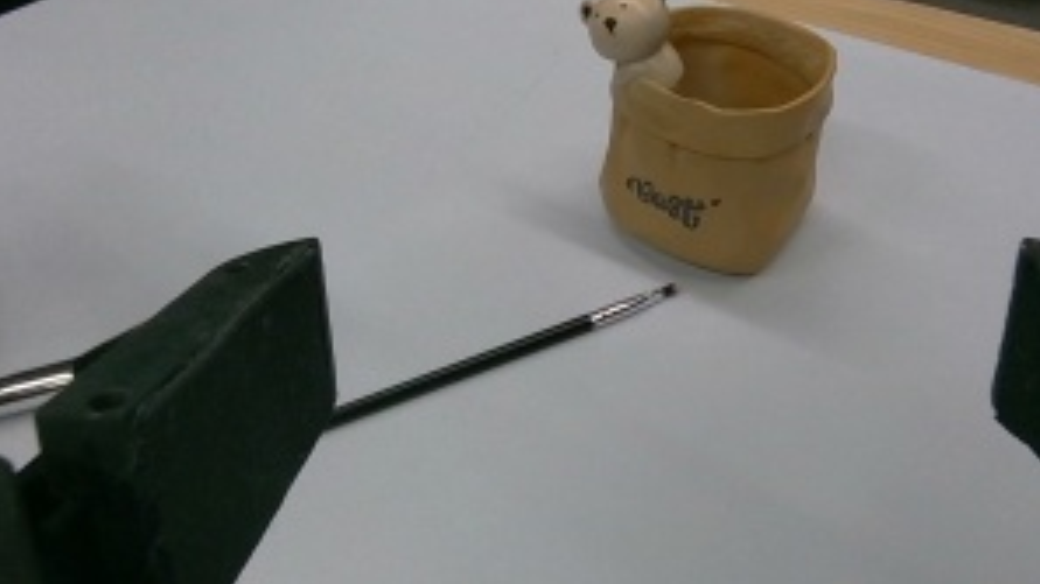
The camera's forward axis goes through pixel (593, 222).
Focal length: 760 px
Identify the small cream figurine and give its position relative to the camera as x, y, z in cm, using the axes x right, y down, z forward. [1.1, -6.5, 24.6]
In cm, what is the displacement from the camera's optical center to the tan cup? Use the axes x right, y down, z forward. [4.0, -2.4, 25.3]
